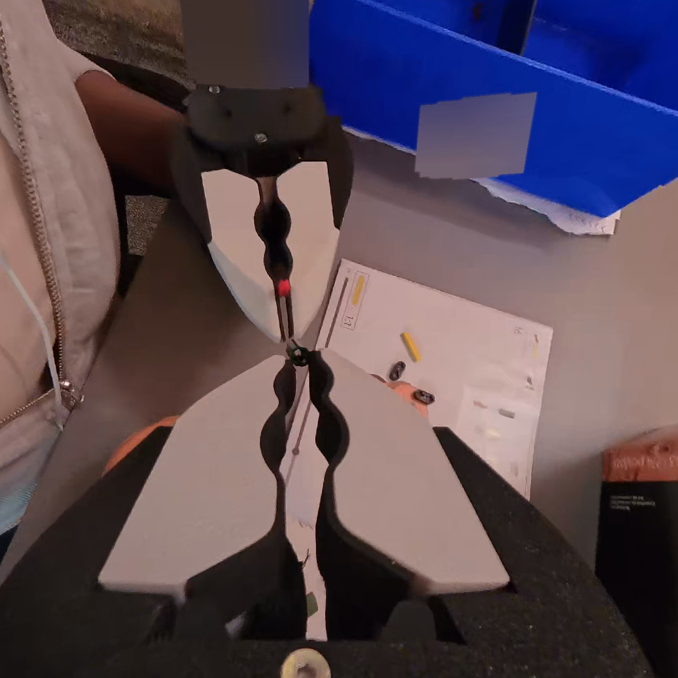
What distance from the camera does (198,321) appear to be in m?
0.29

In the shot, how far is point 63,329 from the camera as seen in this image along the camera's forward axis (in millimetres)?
236

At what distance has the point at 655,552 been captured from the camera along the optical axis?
0.814 ft

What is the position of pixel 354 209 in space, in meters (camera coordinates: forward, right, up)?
(0.351, 0.010, 0.100)

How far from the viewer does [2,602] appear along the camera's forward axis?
0.170 ft

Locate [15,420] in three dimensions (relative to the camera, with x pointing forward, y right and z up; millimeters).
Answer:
(200, -170, -44)

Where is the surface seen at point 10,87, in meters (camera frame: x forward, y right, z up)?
(0.191, -0.149, 0.111)

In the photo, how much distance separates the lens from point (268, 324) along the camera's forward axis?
0.19 metres

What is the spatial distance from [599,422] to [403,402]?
0.953 ft

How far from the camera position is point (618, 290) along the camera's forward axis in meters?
0.37

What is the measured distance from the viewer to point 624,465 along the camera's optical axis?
29.4 cm

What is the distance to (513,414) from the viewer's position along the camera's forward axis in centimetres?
31.4

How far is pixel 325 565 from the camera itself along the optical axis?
72 millimetres
